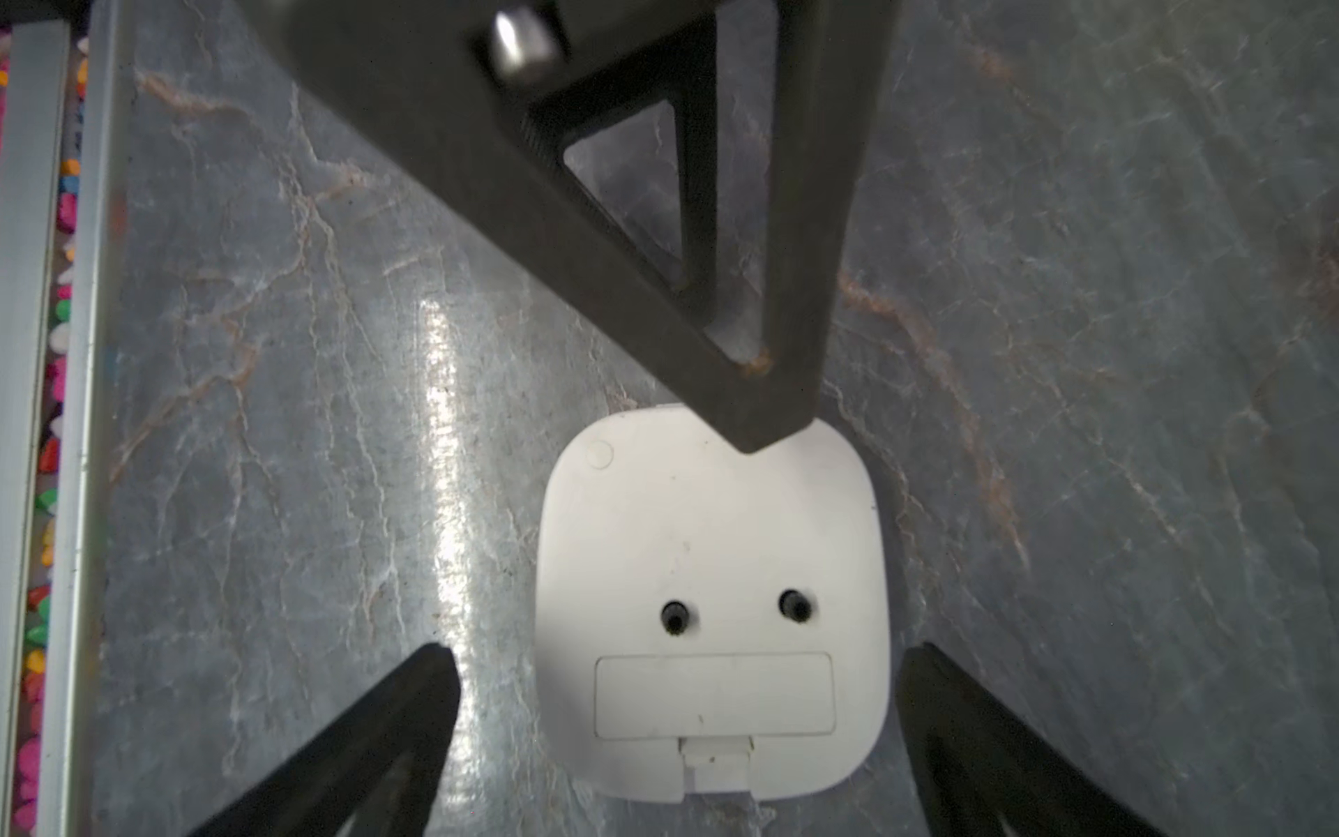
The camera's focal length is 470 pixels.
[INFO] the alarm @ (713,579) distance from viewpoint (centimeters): 12
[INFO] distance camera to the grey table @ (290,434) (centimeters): 16
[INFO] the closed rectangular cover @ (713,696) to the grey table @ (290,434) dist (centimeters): 16
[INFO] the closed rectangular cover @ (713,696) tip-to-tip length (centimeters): 6
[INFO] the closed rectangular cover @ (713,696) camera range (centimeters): 11
